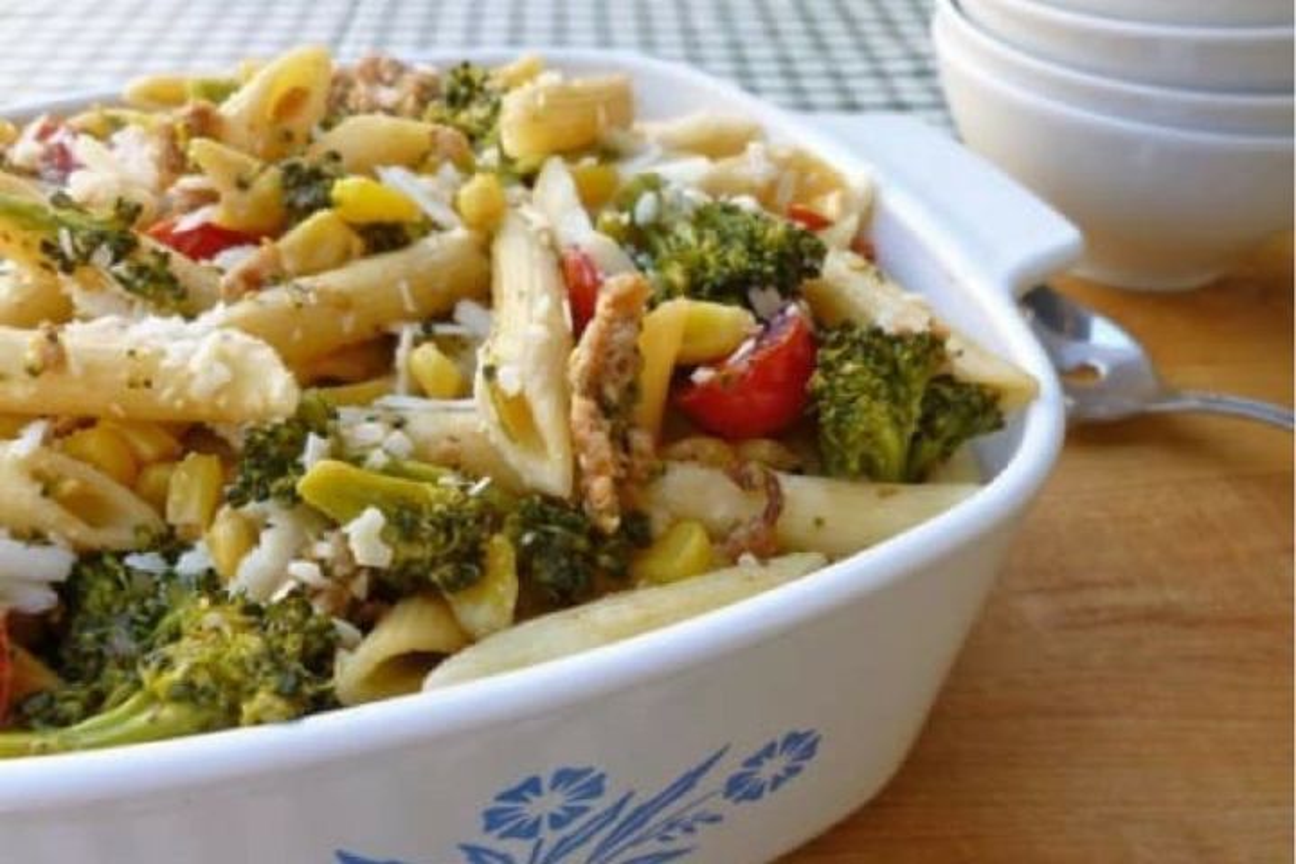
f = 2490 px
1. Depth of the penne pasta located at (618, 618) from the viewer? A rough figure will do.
29 cm
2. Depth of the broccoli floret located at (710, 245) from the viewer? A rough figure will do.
34 cm
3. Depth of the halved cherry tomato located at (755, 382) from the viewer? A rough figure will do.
32 cm
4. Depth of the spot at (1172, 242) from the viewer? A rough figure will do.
44 cm
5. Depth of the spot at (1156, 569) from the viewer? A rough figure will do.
38 cm
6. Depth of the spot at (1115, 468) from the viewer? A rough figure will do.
40 cm
